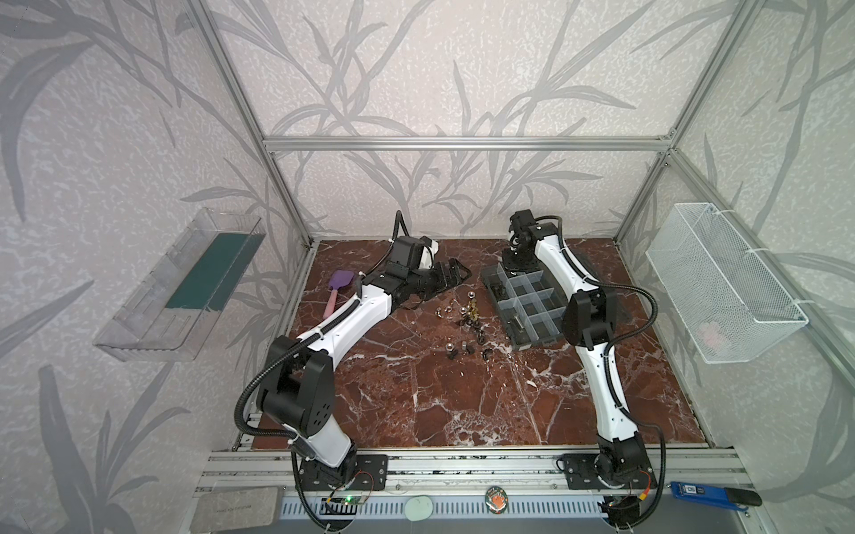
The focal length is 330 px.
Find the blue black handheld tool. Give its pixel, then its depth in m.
(723, 497), 0.688 m
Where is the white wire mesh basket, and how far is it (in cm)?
(726, 310), 78.7 cm
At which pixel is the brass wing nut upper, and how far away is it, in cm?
(474, 313), 102.4 cm
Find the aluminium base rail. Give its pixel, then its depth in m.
(390, 484), 0.743 m
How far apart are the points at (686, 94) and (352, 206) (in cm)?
105.4
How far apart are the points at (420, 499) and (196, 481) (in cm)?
51.6
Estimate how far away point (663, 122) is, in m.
0.943
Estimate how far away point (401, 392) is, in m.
0.879
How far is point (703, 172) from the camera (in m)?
0.881
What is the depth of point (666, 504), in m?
0.719
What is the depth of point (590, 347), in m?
0.677
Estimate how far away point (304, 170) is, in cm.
105.3
